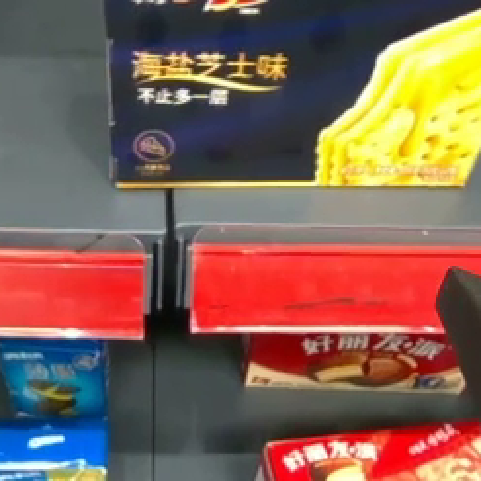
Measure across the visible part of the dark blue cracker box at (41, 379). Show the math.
True size ≈ 9.4 cm
Edge pixels: (6, 379), (106, 379)
Size in pixels = 106 - 6 = 100 px
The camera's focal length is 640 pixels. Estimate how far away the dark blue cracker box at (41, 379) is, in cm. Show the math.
Distance from the camera = focal length × true size / size in pixels = 640 × 9.4 / 100 = 60.2 cm
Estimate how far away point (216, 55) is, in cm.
23.2
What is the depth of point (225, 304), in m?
0.273
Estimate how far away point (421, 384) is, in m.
0.671
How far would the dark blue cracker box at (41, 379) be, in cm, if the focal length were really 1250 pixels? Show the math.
Distance from the camera = focal length × true size / size in pixels = 1250 × 9.4 / 100 = 117.5 cm
